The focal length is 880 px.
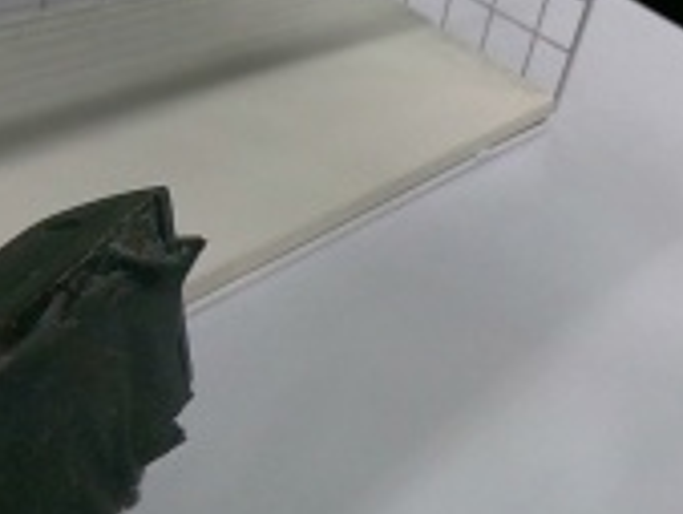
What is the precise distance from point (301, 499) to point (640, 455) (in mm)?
105

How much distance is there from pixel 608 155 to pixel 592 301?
0.104 m

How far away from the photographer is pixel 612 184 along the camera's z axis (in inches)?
14.73

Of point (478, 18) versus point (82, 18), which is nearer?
point (82, 18)

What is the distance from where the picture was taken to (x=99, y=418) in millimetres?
79

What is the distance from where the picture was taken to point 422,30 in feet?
1.373

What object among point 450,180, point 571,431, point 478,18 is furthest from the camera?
point 478,18

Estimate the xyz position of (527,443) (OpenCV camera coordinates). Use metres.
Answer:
(0.057, 0.056, 0.264)

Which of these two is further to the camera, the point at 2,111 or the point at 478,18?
the point at 478,18

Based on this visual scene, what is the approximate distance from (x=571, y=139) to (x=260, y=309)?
0.599 ft

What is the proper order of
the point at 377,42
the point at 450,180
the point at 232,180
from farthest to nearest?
1. the point at 377,42
2. the point at 450,180
3. the point at 232,180

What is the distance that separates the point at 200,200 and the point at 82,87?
0.073m

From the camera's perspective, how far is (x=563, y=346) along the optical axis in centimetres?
29.7

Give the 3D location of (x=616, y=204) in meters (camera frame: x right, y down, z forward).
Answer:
(0.118, -0.022, 0.364)

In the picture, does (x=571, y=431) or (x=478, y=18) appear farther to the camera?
(x=478, y=18)

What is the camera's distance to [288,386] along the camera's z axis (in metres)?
0.270

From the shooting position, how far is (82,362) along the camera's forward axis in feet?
0.250

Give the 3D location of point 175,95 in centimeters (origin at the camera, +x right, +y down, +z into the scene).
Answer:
(-6.0, -6.1, 34.5)

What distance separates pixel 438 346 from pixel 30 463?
0.226m

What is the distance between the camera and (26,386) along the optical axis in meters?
0.069

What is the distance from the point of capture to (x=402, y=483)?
0.250m

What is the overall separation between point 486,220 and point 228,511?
0.512ft

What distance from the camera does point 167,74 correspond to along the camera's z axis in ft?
1.164
